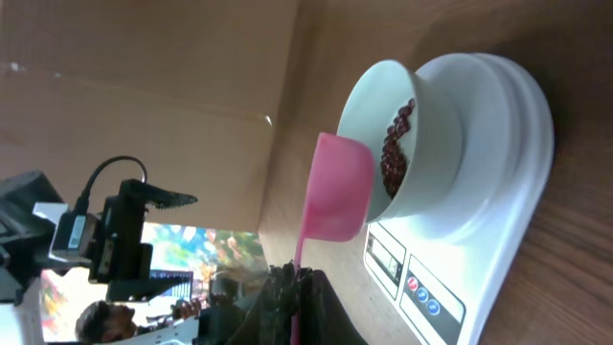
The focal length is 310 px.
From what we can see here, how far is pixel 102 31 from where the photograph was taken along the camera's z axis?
2.824ft

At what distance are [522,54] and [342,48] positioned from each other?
36.9cm

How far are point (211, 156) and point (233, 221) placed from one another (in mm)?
243

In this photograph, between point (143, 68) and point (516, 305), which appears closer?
point (516, 305)

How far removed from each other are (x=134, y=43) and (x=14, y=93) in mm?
351

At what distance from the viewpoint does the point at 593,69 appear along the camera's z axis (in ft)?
0.56

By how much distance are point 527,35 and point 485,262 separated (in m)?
0.16

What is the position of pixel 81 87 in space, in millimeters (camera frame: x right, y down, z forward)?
(-639, -242, 887)

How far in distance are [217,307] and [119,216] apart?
0.27 meters

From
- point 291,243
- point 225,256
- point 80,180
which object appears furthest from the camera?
point 225,256

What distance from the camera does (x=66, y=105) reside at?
2.922 feet

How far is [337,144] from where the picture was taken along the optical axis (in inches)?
4.71

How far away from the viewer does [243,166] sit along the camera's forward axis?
41.27 inches

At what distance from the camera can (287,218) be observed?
0.74m

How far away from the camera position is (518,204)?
0.18 meters

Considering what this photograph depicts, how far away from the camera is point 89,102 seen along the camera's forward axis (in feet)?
2.95

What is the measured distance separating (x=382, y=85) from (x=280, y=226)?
602 millimetres

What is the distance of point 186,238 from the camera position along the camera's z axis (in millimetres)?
2712

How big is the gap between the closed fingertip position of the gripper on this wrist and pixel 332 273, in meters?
0.38

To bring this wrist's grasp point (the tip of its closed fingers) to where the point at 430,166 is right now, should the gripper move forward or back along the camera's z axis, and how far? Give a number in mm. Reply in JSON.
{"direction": "forward", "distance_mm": 92}

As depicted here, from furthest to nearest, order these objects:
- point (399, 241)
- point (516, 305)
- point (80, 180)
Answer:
1. point (80, 180)
2. point (399, 241)
3. point (516, 305)

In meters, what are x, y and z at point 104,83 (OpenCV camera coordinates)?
(-0.578, -0.256, 0.896)

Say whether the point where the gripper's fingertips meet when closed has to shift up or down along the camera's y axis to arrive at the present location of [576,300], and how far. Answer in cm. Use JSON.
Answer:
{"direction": "down", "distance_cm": 3.4}

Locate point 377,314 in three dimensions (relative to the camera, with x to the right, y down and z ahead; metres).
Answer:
(0.081, 0.155, 0.337)

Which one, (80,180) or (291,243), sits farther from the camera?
(80,180)

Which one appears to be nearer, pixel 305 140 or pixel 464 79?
pixel 464 79

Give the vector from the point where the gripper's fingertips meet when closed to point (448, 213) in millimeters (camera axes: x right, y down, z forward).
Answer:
(98, -7, 113)
